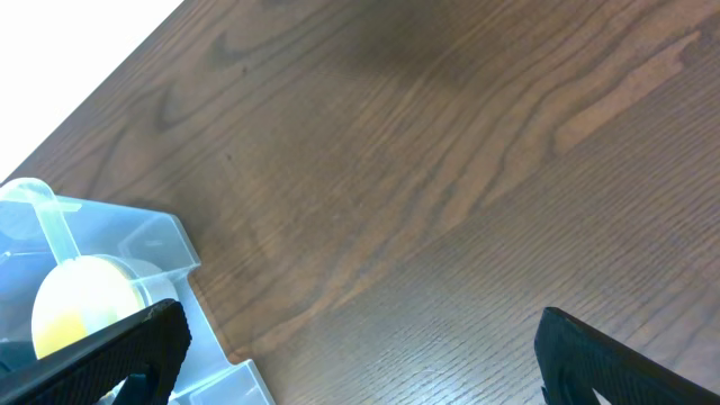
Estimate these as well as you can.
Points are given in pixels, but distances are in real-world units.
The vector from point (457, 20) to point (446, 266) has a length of 8.0 in.
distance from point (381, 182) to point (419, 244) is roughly 2.4 in
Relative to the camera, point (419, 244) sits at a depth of 11.8 in.
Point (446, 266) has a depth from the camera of 11.6 in.
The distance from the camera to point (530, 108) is 11.1 in.
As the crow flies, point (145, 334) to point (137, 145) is 14.5 in.
